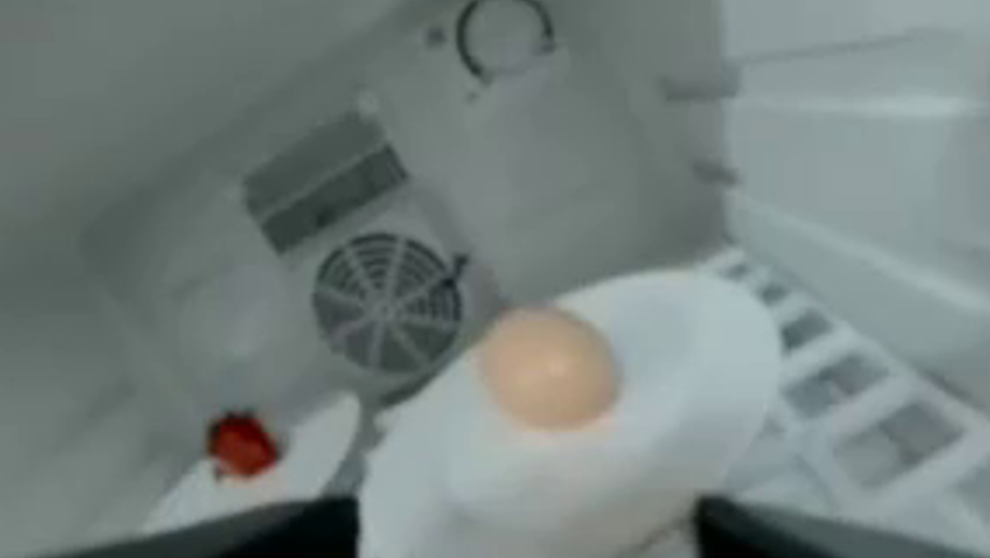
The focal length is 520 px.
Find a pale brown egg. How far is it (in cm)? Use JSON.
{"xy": [549, 367], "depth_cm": 15.8}
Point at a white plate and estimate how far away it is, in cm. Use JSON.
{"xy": [615, 416], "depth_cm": 17.1}
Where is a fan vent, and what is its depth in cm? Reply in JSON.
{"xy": [385, 308], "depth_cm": 27.8}
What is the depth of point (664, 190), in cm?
26.1
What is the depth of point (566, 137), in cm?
25.5
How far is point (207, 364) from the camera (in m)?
0.298
